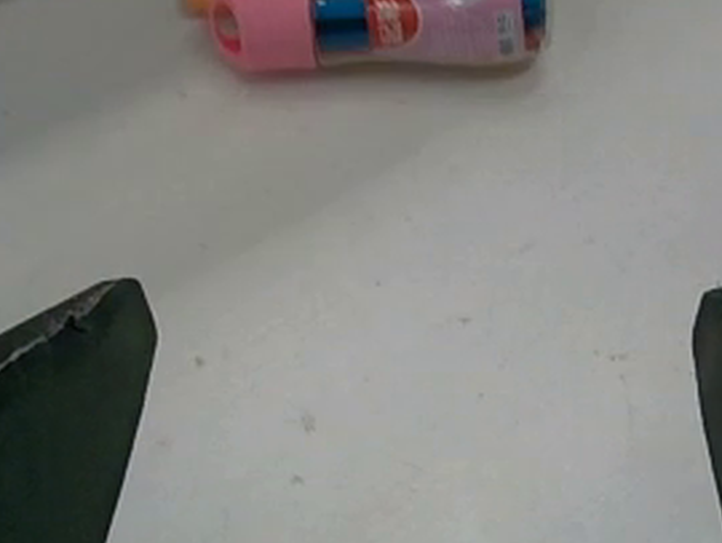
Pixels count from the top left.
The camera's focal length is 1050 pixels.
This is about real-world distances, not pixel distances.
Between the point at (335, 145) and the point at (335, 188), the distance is 2 centimeters.
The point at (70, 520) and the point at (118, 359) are 2 centimeters apart.
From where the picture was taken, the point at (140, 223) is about 41 centimeters away.
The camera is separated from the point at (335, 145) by 42 centimeters.
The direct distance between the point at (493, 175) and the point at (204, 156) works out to 11 centimeters.
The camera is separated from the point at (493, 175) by 41 centimeters.
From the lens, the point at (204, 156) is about 42 centimeters away.
